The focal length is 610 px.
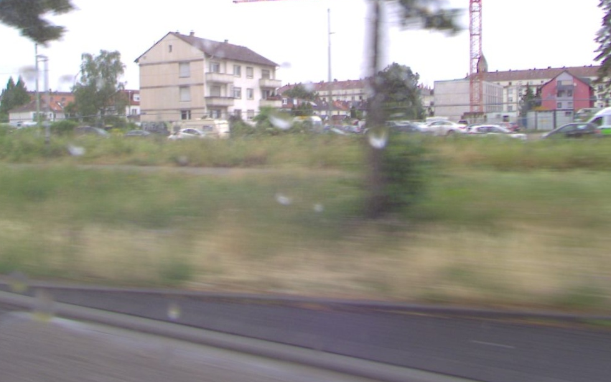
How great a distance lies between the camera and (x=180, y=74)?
72.6m

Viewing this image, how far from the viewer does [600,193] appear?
32.5 ft

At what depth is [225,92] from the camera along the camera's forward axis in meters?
75.7

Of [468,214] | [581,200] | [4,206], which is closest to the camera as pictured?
[468,214]

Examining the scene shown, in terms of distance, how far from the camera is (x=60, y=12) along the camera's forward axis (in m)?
13.5

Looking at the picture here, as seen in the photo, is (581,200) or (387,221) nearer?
(387,221)

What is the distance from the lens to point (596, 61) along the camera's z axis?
70151mm

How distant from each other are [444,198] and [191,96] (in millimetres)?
64525

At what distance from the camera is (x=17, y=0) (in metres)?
12.5

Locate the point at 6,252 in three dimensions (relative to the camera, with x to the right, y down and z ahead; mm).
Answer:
(-3566, 712, 7116)

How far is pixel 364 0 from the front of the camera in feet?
27.4

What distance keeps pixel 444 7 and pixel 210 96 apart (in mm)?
64236

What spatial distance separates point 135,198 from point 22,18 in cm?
551

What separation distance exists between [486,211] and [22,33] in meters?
11.5

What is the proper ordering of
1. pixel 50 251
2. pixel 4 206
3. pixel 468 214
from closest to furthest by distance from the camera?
pixel 50 251, pixel 468 214, pixel 4 206

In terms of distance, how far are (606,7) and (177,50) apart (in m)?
48.5

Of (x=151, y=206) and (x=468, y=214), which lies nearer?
(x=468, y=214)

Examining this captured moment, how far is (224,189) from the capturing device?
12.4 meters

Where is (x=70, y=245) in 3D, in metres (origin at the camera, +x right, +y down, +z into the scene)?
(-2.72, 0.61, 6.96)

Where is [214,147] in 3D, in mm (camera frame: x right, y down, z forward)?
(-3375, -1529, 22221)

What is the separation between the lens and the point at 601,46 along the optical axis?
6898cm

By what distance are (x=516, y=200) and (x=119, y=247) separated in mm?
6049

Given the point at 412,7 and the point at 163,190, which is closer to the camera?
the point at 412,7
